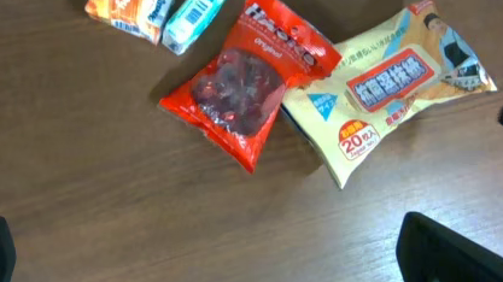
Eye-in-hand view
To pan the camera from the yellow packet at [409, 68] toward the red pouch, which way should it not turn, left or right? right
If a text caption were centered exactly between the red pouch and the yellow packet at [409, 68], on which side of the caption would the yellow packet at [409, 68] be: left or right? right
